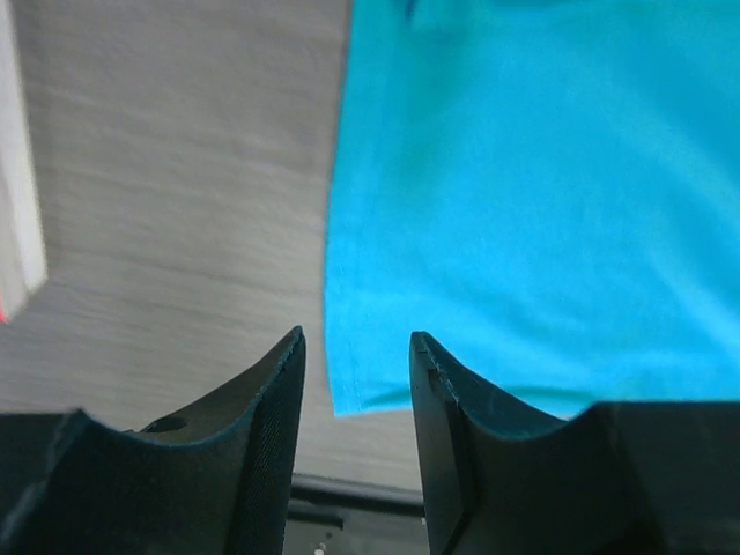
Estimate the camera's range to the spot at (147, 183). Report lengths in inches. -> 7.6 in.
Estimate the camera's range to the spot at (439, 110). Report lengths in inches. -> 6.8 in.
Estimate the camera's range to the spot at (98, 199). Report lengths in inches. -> 7.7 in.
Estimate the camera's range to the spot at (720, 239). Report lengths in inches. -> 8.0 in.
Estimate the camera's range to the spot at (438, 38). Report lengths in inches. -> 6.3 in.
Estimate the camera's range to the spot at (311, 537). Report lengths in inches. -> 14.5 in.
